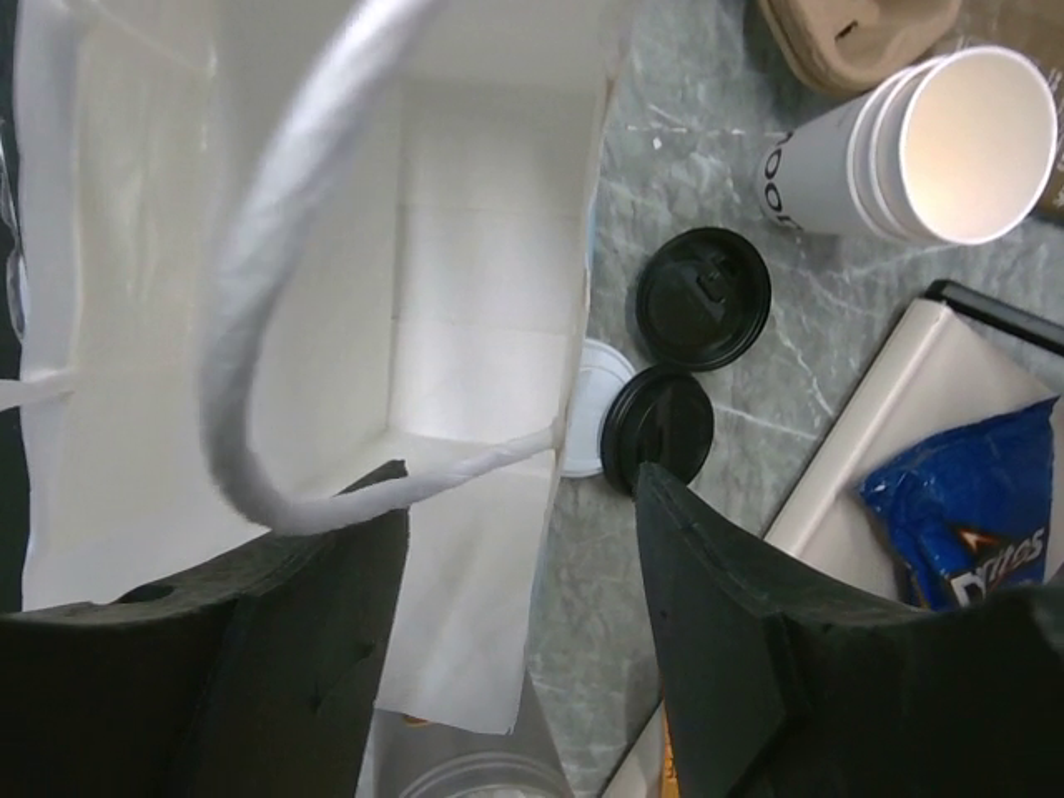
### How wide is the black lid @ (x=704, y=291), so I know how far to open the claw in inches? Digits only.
3.6

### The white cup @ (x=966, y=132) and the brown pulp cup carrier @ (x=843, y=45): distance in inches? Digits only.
5.0

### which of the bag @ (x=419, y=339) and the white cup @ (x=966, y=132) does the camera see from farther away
bag

